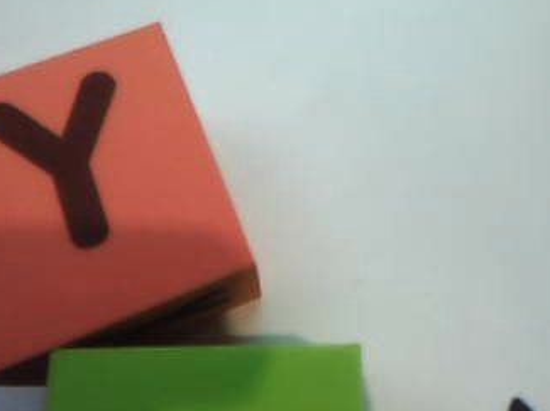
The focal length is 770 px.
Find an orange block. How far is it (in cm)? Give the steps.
Position in the image: (75, 213)
Edge pixels: (23, 68), (111, 331)
Apparent size = √((111 - 23)² + (331 - 68)²) = 277 px
True size ≈ 5.0 cm
Distance = focal length · true size / apparent size = 770 · 5.0 / 277 = 13.9 cm
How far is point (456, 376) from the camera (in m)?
0.17
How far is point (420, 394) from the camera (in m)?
0.17
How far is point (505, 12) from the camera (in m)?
0.20
